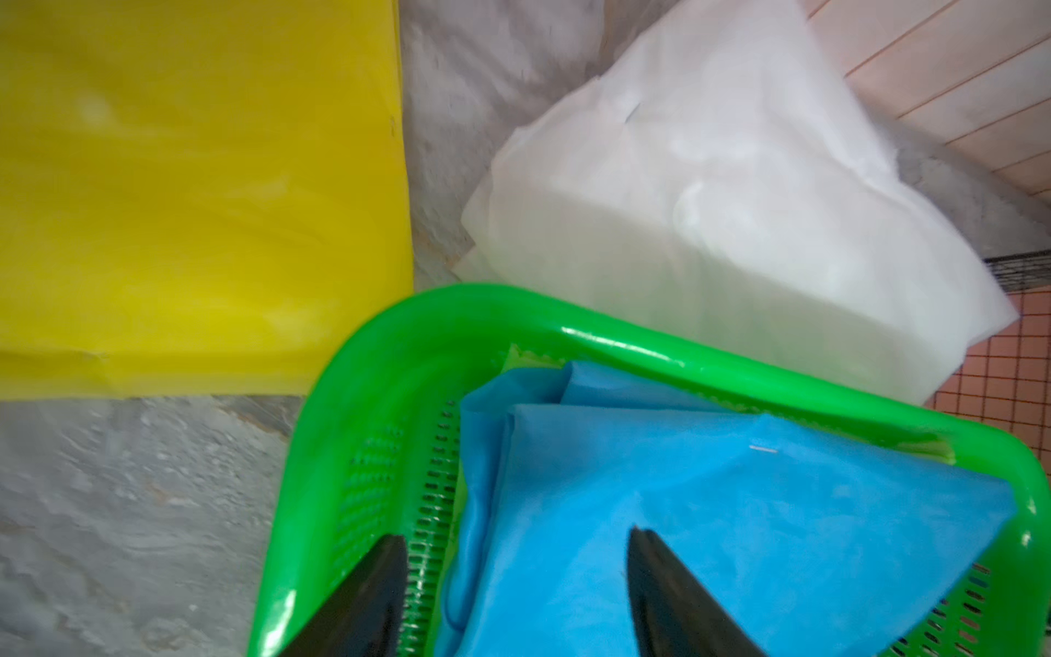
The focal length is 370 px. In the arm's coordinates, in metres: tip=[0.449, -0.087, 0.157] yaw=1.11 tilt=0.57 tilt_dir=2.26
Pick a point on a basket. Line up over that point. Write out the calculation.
Basket: at (396, 482)
Spot straight below the gripper: (501, 507)
Gap right in the image ≈ -0.038 m
Gap up in the image ≈ -0.022 m (as if seen from straight overhead; perspective puts the point's pixel above the landing spot)
Image right, in the arm's axes = (cos(yaw), sin(yaw)) = (cos(1.11), sin(1.11)) = (0.445, 0.896)
Image up, in the arm's axes = (-sin(yaw), cos(yaw)) = (-0.896, 0.445)
Move = gap right * image right + gap up * image up = -0.038 * (0.445, 0.896) + (-0.022) * (-0.896, 0.445) = (0.003, -0.044) m
New position = tip + move = (0.449, -0.087) + (0.003, -0.044) = (0.452, -0.131) m
Distance to move = sqrt(0.003^2 + (-0.044)^2) = 0.044 m
Lined up before moving (within 0.02 m)? 0.044 >= 0.02, so no
